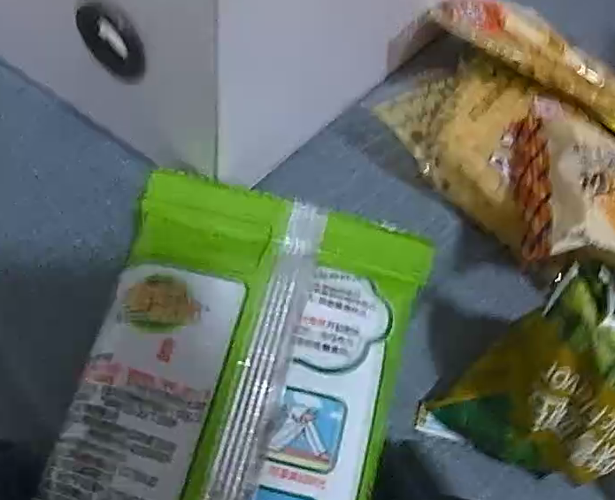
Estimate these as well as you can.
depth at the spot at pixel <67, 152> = 163mm
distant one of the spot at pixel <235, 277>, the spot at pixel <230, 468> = the spot at pixel <235, 277>
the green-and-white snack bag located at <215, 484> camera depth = 99mm
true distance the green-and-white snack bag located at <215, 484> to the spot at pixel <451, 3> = 190mm
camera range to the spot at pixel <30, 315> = 129mm
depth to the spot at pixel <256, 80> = 136mm
